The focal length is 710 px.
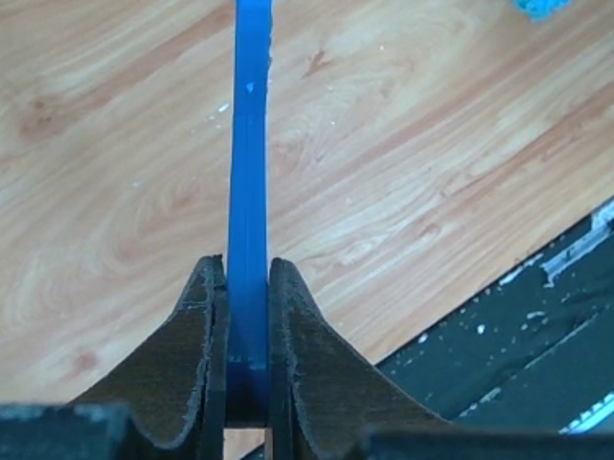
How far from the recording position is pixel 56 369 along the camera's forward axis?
472 millimetres

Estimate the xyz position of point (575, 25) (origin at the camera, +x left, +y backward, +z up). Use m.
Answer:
(-0.202, -0.540, 0.156)

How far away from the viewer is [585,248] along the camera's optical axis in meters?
0.55

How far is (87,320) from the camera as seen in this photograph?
1.558 feet

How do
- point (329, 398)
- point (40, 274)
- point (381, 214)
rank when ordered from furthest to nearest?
point (381, 214) → point (40, 274) → point (329, 398)

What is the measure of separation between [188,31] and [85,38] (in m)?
0.07

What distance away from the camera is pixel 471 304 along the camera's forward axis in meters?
0.53

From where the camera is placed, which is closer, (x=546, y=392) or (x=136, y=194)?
(x=136, y=194)

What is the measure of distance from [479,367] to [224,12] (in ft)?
1.03

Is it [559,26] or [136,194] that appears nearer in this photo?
[136,194]

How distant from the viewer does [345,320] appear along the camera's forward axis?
1.676 feet

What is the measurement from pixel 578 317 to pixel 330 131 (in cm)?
23.1

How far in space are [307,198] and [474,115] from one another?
0.14 m

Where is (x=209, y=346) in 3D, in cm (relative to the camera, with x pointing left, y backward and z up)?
(1.3, -9.5, -1.6)

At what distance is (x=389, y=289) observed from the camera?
516 millimetres

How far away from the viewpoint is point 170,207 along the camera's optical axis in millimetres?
484

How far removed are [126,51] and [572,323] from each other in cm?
37.9

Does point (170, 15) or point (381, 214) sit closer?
point (170, 15)

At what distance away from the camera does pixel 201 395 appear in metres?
0.08

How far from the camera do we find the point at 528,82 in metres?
0.53

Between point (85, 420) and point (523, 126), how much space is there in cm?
53.5

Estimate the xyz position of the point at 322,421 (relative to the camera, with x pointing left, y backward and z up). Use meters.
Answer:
(-0.001, -0.072, -0.019)

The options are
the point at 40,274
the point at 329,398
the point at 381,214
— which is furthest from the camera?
the point at 381,214
